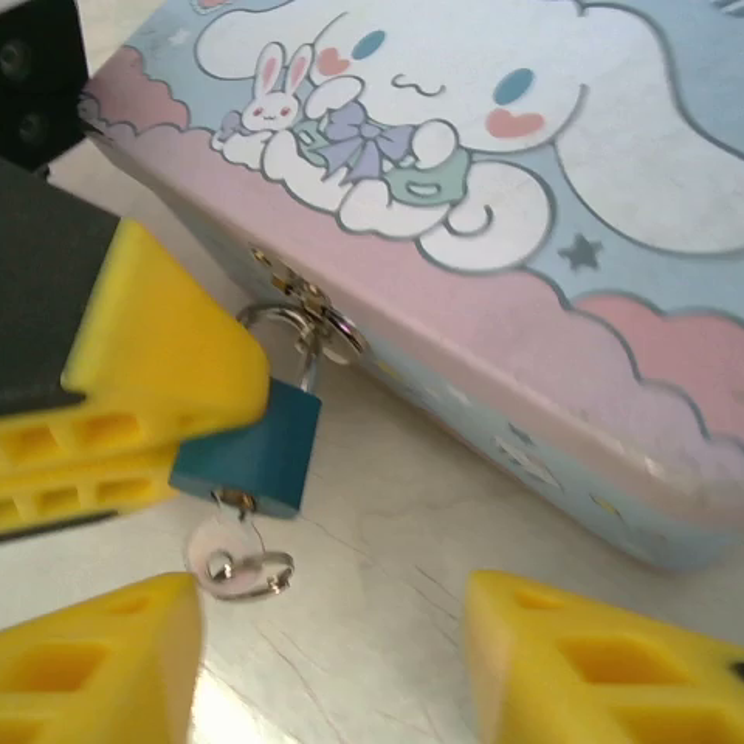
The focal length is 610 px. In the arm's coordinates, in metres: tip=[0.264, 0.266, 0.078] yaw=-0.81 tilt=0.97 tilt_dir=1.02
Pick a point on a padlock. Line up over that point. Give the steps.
Padlock: at (251, 468)
Going straight down, the gripper lands at: (431, 631)
Gap right in the picture ≈ -0.015 m
Gap up in the picture ≈ 0.024 m
Picture right, in the arm's axes = (cos(yaw), sin(yaw)) = (cos(-0.81), sin(-0.81)) = (0.689, -0.724)
Picture up, in the arm's axes = (-sin(yaw), cos(yaw)) = (0.724, 0.689)
Move = gap right × picture right + gap up × picture up = -0.015 × (0.689, -0.724) + 0.024 × (0.724, 0.689) = (0.007, 0.027) m
New position = tip + move = (0.264, 0.266) + (0.007, 0.027) = (0.271, 0.293) m
Length of the move = √(0.007² + 0.027²) = 0.028 m
Lined up before the move (within 0.02 m)? 0.028 ≥ 0.02, so no
